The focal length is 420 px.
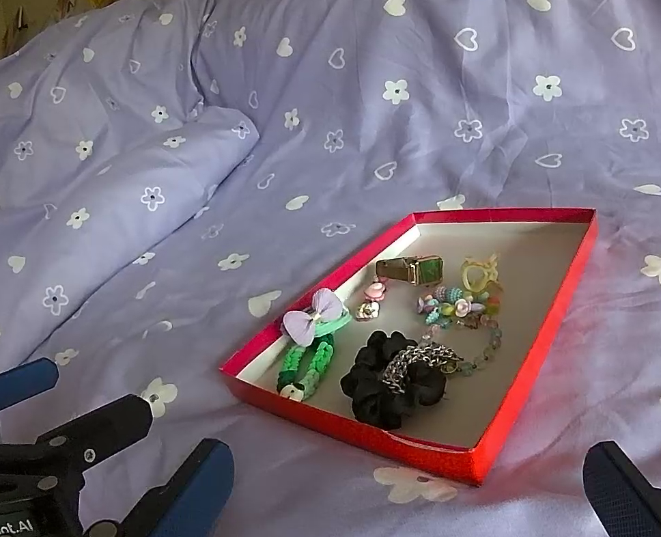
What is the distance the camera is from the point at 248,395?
28.3cm

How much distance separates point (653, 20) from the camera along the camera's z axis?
15.72 inches

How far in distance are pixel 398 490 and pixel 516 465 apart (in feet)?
0.198

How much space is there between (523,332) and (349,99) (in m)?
0.553

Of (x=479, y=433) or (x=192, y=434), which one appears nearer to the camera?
(x=479, y=433)

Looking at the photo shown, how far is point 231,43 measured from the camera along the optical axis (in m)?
0.819

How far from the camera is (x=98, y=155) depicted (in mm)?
779

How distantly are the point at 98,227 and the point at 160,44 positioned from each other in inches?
21.16

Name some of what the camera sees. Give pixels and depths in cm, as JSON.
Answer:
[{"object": "red tray", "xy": [492, 438], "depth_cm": 16.7}]

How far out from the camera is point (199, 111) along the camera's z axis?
3.043ft

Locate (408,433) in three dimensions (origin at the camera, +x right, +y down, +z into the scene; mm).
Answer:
(41, 90, 214)

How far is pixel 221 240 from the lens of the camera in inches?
24.61

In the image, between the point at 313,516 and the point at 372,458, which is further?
the point at 372,458

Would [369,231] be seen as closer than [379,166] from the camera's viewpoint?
Yes

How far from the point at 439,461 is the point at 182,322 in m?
0.347

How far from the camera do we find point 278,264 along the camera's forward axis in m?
0.495

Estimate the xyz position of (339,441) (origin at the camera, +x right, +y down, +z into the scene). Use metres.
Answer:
(0.003, 0.092, 0.213)

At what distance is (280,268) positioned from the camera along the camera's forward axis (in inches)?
19.07
